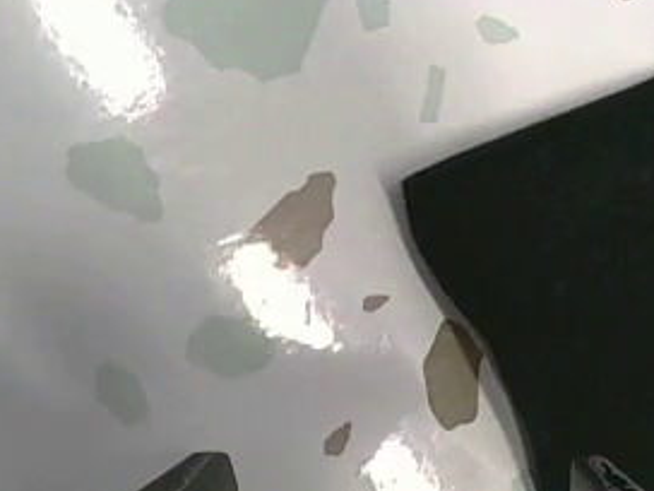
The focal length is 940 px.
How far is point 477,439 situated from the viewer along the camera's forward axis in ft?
0.595

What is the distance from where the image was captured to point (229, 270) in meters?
0.167

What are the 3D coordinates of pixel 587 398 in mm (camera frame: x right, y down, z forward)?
(54, 31, 187)

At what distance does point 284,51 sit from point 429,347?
0.196ft

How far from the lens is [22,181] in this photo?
0.514 ft

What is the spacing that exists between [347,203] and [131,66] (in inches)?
1.69

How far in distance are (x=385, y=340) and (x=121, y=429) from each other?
1.94 inches

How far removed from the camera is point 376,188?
17.4cm

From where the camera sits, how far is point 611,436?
0.616 feet

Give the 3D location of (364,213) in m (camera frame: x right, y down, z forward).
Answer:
(0.007, -0.006, 0.173)

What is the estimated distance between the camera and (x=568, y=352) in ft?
0.609

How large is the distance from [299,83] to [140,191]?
1.31 inches

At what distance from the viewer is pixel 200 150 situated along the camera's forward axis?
16.4 centimetres

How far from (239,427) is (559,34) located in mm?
97

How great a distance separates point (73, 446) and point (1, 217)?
0.039 meters

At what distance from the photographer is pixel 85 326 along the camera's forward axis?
0.160 meters

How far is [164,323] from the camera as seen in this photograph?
0.536ft

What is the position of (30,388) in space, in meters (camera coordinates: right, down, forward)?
(-0.048, 0.023, 0.158)
